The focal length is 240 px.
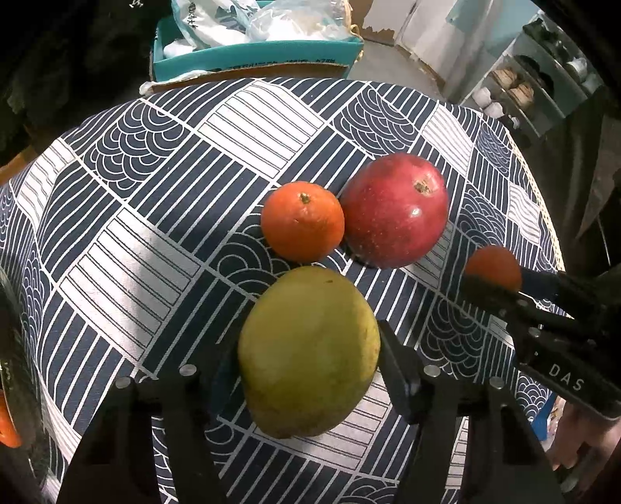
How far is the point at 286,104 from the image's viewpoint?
0.520 ft

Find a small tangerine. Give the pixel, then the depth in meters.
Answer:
(303, 221), 0.112 meters

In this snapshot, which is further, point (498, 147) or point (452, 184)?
point (498, 147)

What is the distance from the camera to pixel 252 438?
108 millimetres

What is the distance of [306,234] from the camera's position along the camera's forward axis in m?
0.116

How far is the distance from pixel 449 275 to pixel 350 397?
144mm

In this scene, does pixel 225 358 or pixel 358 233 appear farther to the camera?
pixel 358 233

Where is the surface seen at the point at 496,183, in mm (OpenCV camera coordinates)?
(240, -100, 222)

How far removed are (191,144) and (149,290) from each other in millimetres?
104

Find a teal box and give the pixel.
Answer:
(252, 58)

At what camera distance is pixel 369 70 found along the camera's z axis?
87.7 centimetres

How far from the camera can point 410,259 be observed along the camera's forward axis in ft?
0.430

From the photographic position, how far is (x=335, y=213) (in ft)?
0.392

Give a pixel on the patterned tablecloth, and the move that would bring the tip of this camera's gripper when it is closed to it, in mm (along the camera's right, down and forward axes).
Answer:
[155, 216], offset (-96, -63, -5)

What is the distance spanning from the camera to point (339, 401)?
0.077 metres

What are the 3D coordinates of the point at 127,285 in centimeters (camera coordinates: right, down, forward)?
(-10.5, 1.4, 10.9)

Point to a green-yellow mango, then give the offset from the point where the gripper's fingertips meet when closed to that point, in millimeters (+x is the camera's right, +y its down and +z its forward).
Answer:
(308, 351), offset (0, -4, -53)

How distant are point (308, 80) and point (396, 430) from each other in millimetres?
280

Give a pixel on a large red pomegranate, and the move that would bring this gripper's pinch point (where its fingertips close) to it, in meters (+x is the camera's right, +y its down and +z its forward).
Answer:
(395, 209), offset (0.045, -0.062, -0.014)

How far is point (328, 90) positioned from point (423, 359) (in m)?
0.231

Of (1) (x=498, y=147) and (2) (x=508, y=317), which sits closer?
(2) (x=508, y=317)

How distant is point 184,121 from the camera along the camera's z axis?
0.138 meters
